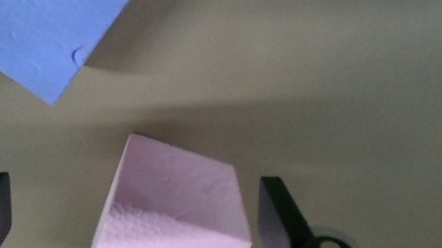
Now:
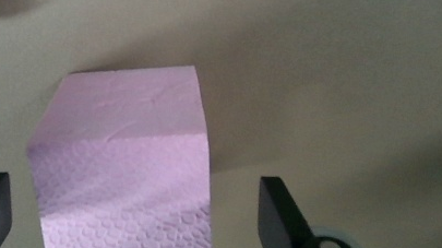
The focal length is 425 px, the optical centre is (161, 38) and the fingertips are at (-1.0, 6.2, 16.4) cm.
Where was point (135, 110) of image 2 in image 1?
[193, 197]
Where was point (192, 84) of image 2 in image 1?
[234, 187]
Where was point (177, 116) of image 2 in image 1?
[227, 216]
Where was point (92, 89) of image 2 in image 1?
[155, 158]
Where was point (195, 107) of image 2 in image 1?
[240, 212]
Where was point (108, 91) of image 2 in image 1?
[168, 166]
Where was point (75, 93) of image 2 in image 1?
[142, 158]
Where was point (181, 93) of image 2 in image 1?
[227, 193]
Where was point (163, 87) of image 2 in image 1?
[211, 181]
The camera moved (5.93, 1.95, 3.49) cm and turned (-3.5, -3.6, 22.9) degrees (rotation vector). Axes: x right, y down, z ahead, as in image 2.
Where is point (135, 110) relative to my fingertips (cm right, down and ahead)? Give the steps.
In image 1: (193, 197)
Lens distortion: small
Corrected for the turn = (193, 197) rotated by (3.5, 3.6, -22.9) degrees = (272, 140)
Disparity in x = 272 - 135 = 137 px
Pixels from centre = 272 - 161 = 111 px
Depth = (focal length * move right - pixels from centre * move ahead) / disparity = (425 * 5.93 - 111 * 3.49) / 137 = (2520.25 - 387.39) / 137 = 2132.86 / 137 = 15.6 cm
Right of the camera = (x - centre x) * depth / focal length = (135 - 161) * 15.6 / 425 = -1.0 cm
Down from the camera = (y - centre y) * depth / focal length = (110 - 38) * 15.6 / 425 = 2.6 cm
From the fingertips = (right, down, depth) - fingertips = (-1.0, 2.6, 15.6) - (-1.0, 6.2, 16.4) = (0.0, -3.6, -0.8) cm
Is that point where the fingertips would close? no
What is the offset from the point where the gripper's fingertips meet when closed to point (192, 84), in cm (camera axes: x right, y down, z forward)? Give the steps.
In image 1: (234, 187)
Lens distortion: small
Corrected for the turn = (234, 187) rotated by (3.5, 3.6, -22.9) degrees = (307, 116)
Disparity in x = 307 - 192 = 115 px
Pixels from centre = 307 - 161 = 146 px
Depth = (focal length * move right - pixels from centre * move ahead) / disparity = (425 * 5.93 - 146 * 3.49) / 115 = (2520.25 - 509.54) / 115 = 2010.71 / 115 = 17.5 cm
Right of the camera = (x - centre x) * depth / focal length = (192 - 161) * 17.5 / 425 = 1.3 cm
Down from the camera = (y - centre y) * depth / focal length = (84 - 38) * 17.5 / 425 = 1.9 cm
From the fingertips = (right, down, depth) - fingertips = (1.3, 1.9, 17.5) - (-1.0, 6.2, 16.4) = (2.3, -4.3, 1.1) cm
Is that point where the fingertips would close? no
